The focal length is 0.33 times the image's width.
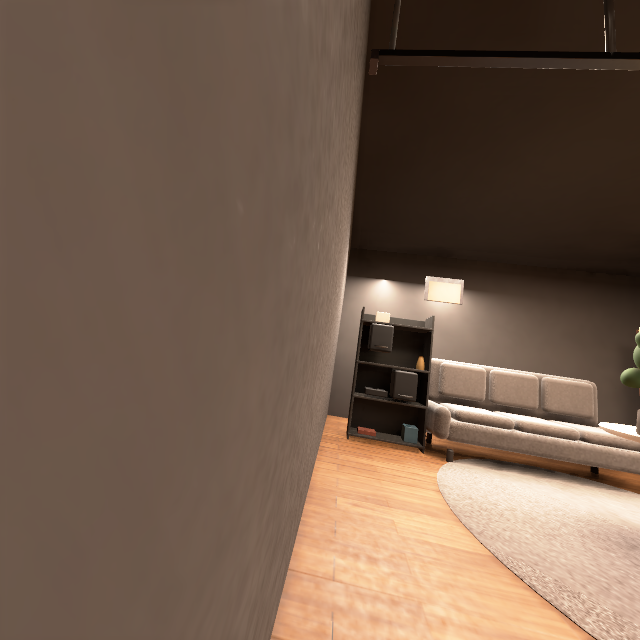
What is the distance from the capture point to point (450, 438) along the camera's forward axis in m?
2.657

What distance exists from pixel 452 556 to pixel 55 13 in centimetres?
193.8

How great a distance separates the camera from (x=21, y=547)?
88 millimetres

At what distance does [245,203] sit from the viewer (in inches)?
8.73

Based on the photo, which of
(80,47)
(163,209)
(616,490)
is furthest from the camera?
(616,490)

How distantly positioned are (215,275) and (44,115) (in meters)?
0.115

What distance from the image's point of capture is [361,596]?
38.10 inches

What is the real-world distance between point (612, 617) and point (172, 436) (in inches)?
78.50

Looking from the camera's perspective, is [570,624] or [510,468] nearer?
[570,624]

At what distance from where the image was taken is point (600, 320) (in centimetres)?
394.4

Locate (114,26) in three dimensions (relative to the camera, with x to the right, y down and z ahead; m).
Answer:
(-0.081, -0.115, 0.095)

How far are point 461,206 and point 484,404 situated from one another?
2618 mm

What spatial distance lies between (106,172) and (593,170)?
367.6 cm

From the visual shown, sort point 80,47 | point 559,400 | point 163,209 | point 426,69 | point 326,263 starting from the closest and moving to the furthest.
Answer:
point 80,47 < point 163,209 < point 326,263 < point 426,69 < point 559,400

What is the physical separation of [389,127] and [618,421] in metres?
5.313

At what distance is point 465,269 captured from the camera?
14.009ft

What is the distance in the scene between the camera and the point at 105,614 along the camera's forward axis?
0.421ft

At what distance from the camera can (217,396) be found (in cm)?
21.8

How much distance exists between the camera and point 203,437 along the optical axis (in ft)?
0.667

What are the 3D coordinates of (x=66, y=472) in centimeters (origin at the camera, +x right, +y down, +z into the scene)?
(-10.4, 6.3, 10.0)

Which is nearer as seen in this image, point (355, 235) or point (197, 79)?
point (197, 79)

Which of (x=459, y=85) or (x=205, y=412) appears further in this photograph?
(x=459, y=85)

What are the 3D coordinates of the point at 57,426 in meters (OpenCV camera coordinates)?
(-0.102, 0.041, 0.094)
